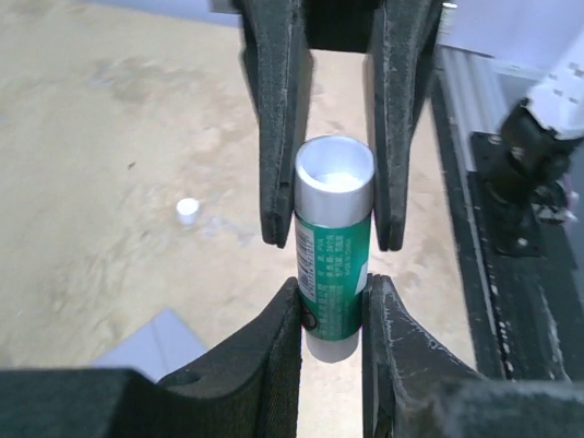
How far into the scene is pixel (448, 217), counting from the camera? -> 0.571m
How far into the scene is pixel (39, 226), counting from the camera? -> 0.500m
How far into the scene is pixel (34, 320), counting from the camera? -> 0.451m
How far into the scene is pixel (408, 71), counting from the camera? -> 0.103m
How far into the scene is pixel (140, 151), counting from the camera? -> 0.567m
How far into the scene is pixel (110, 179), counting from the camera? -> 0.540m
